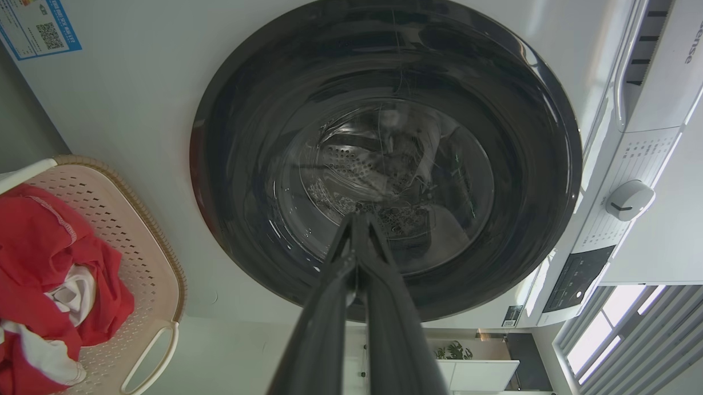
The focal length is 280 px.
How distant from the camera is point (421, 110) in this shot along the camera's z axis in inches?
12.94

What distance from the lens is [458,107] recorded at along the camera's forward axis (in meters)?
0.308

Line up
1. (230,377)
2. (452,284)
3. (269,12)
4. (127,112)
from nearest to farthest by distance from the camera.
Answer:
(269,12) < (127,112) < (452,284) < (230,377)

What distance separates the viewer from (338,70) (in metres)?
0.298

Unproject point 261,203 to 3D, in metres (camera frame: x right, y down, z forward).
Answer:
(-0.127, 0.009, 0.396)

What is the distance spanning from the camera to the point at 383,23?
264 millimetres

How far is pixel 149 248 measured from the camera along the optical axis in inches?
16.05

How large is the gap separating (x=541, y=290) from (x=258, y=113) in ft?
1.725

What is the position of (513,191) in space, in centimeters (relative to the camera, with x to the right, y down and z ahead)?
(19.9, -0.8, 33.9)

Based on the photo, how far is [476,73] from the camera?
0.279 meters

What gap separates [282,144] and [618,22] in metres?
0.374

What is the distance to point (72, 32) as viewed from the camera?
30.3cm

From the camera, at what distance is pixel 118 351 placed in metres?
0.386

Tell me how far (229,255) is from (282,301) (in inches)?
6.41

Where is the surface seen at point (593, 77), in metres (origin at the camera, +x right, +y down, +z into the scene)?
(0.256, -0.128, 0.288)

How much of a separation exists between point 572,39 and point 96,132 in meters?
0.572

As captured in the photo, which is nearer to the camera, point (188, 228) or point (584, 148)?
point (584, 148)

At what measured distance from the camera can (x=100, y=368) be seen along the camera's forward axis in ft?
1.190

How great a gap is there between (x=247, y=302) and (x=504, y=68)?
56.2 cm

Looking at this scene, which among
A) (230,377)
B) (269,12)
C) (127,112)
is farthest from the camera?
(230,377)

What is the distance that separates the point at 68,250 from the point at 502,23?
56.7 centimetres

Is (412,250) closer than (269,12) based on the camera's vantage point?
No

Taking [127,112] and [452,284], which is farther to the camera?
[452,284]
